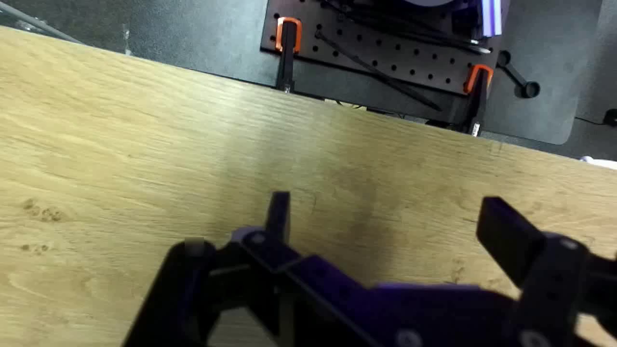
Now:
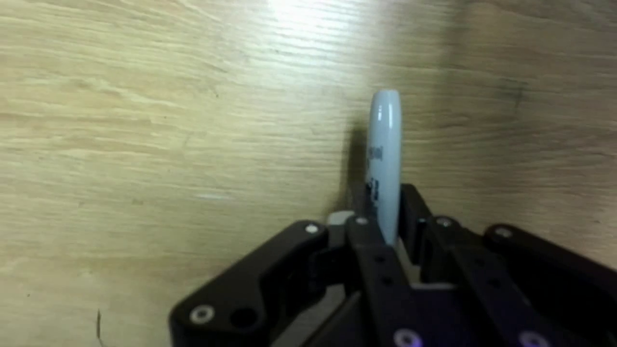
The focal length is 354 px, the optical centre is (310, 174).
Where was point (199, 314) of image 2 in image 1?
on the gripper
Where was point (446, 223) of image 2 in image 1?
on the gripper
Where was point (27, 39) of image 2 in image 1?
out of view
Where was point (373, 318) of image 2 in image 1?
on the gripper
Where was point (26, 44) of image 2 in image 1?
out of view
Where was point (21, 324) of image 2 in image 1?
out of view
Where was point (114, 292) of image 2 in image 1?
out of view
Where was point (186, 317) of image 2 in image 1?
on the gripper
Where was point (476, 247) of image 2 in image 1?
on the gripper
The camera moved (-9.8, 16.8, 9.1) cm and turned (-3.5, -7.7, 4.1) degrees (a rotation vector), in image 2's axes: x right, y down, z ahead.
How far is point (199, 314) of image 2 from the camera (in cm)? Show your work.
Same point in image 1: it moves with the camera, so can't triangulate
Estimated depth ~ 8.3 cm
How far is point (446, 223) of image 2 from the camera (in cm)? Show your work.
Same point in image 1: it moves with the camera, so can't triangulate
Estimated depth ~ 12.6 cm
